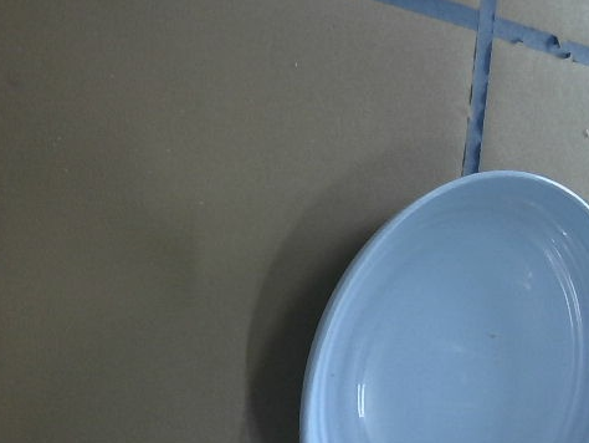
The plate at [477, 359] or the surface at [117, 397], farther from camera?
The more distant is the plate at [477, 359].
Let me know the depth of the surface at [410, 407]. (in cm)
26.8 centimetres.
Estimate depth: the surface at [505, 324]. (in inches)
Looks like 11.5 inches.
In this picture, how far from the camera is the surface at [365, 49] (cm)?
It's about 25.0 centimetres away.
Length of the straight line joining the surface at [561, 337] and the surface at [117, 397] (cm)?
My estimate is 22.9 centimetres.
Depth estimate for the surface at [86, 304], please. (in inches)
Depth: 8.1 inches.
